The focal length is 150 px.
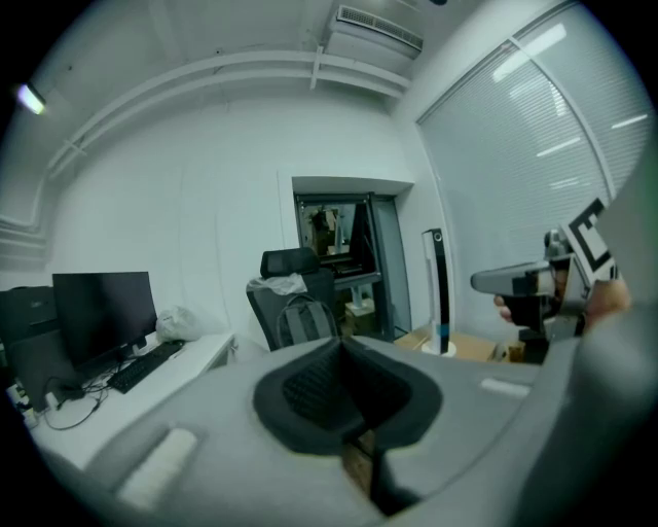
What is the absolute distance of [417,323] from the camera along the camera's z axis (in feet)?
5.094

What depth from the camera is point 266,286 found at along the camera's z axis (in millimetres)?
768

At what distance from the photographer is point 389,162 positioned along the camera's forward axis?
1.255 meters

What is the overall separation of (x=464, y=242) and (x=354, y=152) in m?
1.159

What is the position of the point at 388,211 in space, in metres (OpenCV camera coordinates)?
(0.610, -0.560, 1.642)

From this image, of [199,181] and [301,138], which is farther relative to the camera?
[301,138]

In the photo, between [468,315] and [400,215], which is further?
[400,215]

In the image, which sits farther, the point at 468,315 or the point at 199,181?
the point at 468,315

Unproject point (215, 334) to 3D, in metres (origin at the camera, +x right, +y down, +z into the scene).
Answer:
(-0.785, 0.483, 0.834)

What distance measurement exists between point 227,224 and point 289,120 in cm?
101.9

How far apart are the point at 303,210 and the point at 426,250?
104.6 centimetres

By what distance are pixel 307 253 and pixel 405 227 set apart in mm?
1168

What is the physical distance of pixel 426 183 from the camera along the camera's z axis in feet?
3.906

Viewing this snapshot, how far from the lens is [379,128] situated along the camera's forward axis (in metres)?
1.272

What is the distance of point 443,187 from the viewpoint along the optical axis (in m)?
1.081

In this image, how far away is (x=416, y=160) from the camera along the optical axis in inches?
47.52

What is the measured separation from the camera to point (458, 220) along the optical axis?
1.022 m

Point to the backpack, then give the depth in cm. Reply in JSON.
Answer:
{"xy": [303, 321], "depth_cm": 69.4}
